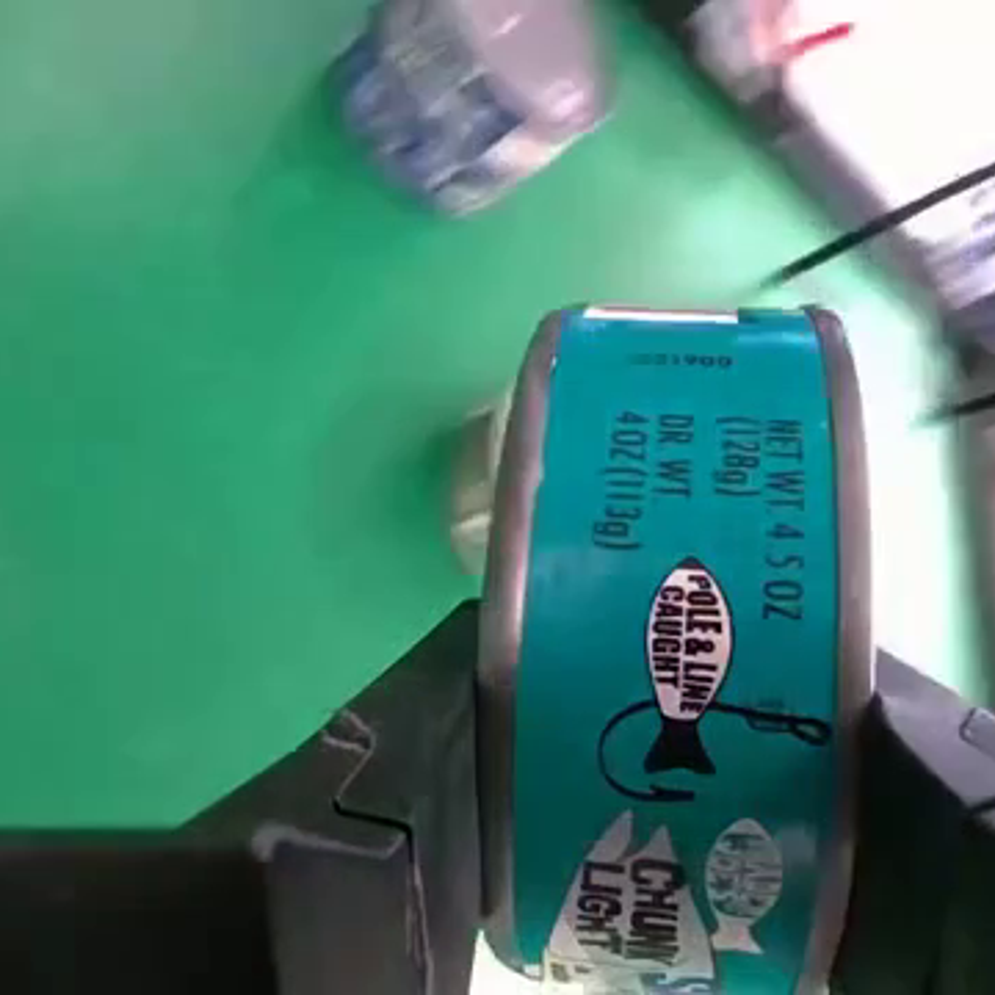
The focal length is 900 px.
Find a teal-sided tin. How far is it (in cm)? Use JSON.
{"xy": [675, 606], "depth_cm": 8.0}
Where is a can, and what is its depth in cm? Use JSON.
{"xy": [471, 81], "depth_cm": 29.7}
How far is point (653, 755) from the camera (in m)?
0.079
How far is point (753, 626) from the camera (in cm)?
7.9
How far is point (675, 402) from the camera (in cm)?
8.8
